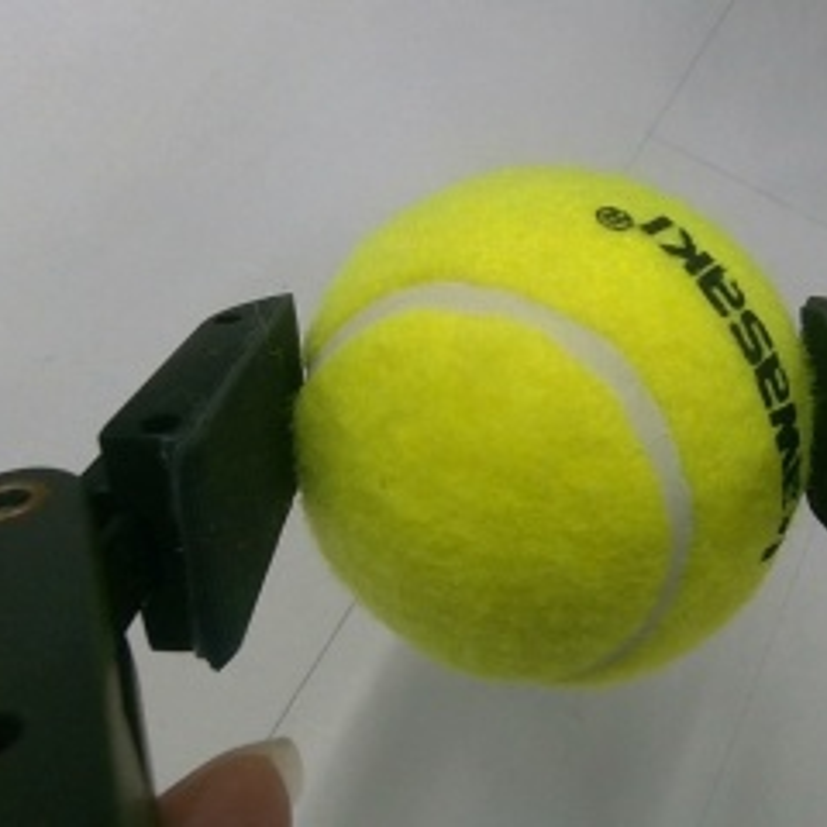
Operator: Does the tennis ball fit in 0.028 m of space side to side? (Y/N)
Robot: N
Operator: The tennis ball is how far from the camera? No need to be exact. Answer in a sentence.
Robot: The distance between the camera and the tennis ball comes out to 0.08 m.
